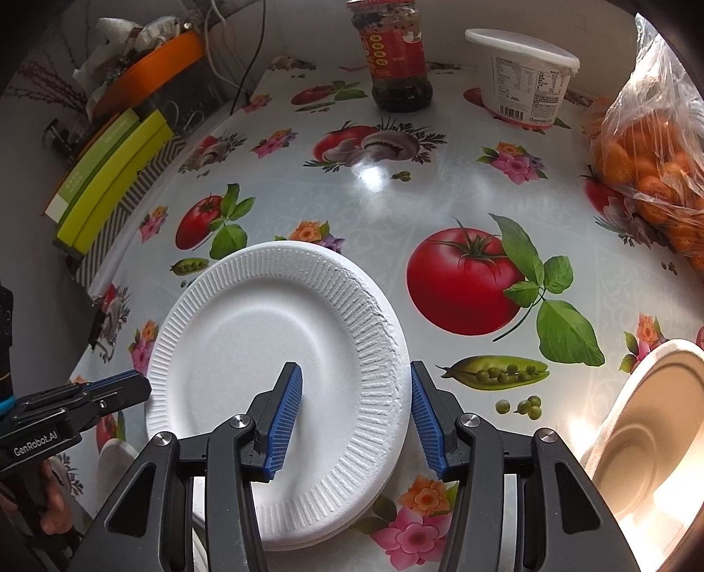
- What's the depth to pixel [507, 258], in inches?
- Its depth is about 5.5 inches.
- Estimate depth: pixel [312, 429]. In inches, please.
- 4.6 inches, roughly.
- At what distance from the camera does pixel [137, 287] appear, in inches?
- Roughly 9.0 inches.
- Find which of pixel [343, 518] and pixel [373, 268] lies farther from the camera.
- Pixel [373, 268] is farther.
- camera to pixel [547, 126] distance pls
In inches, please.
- I'd say 7.1 inches.
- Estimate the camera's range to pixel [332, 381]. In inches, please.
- Around 4.9 inches.
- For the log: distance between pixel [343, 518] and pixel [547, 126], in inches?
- Looks like 13.8 inches.
